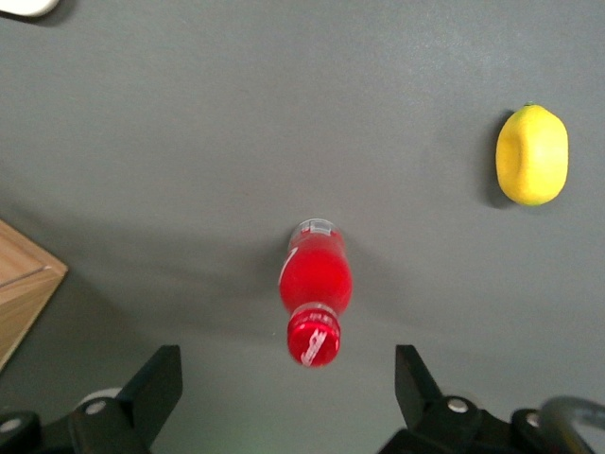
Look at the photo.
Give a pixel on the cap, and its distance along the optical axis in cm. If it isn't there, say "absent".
(312, 339), 18.6 centimeters
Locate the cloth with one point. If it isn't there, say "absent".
absent
